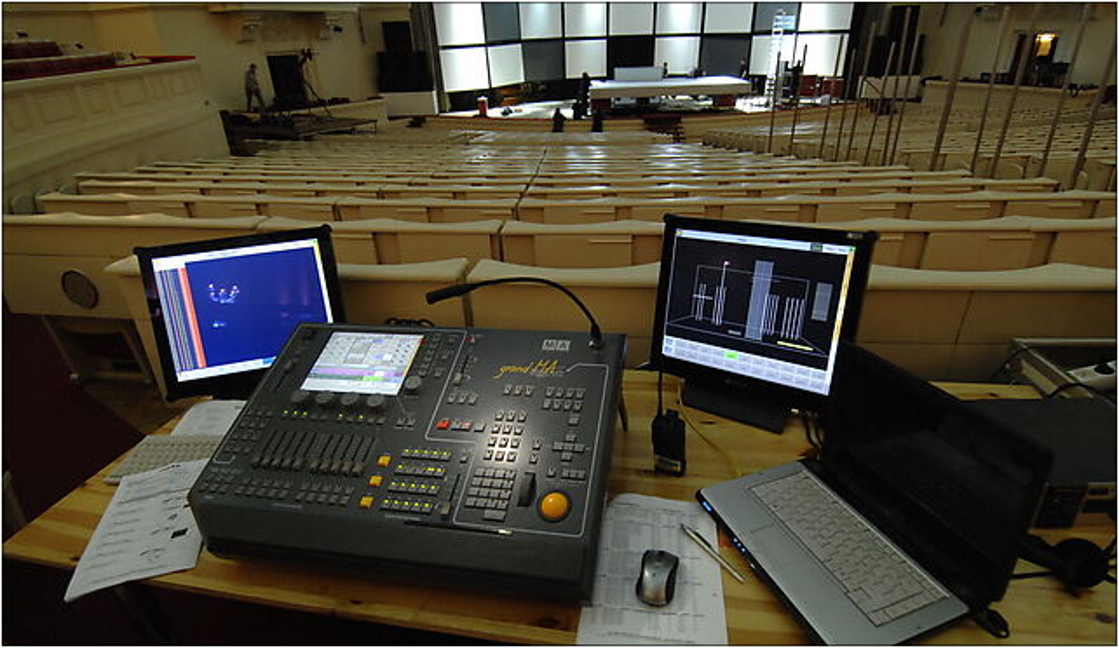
Question: How far back from the lens is the flat screen monitor at x=757, y=314? Give it in inches. Number only.
Answer: 44.9

Question: Depth estimate for the printed document at x=142, y=532, please. Give it in inches. Number only.
Answer: 40.1

Question: How far away does the monitor stand sit from the point where this was shot? Give it in inches. Number only.
Answer: 47.7

